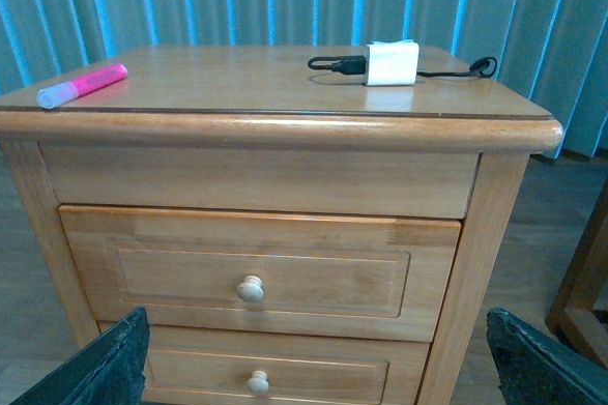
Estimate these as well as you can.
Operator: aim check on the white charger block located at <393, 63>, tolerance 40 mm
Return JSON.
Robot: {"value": false}
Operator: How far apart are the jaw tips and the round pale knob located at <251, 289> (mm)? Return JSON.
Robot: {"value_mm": 295}
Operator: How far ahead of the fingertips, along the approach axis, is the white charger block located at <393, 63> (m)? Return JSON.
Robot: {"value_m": 0.32}
